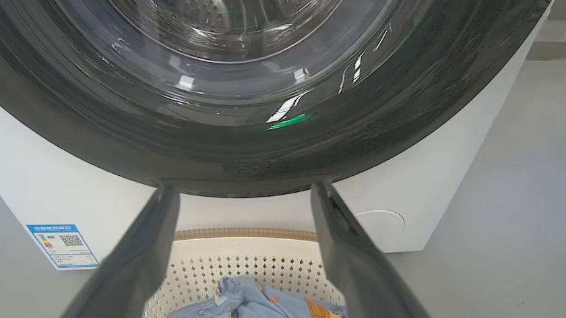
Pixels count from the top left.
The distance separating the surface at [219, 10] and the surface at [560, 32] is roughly 146.6 cm.
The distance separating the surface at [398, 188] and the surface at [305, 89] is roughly 20.2 cm.
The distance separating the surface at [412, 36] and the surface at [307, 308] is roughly 29.5 cm.
